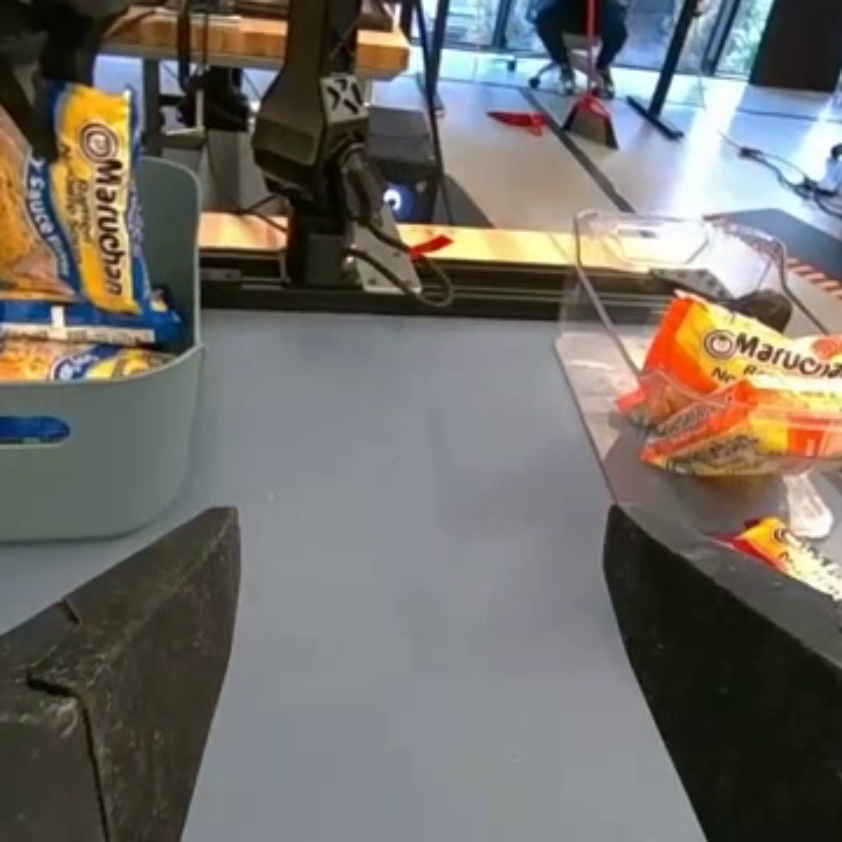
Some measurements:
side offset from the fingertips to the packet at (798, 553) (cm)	22.2 right
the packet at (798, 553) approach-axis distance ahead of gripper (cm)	26.3
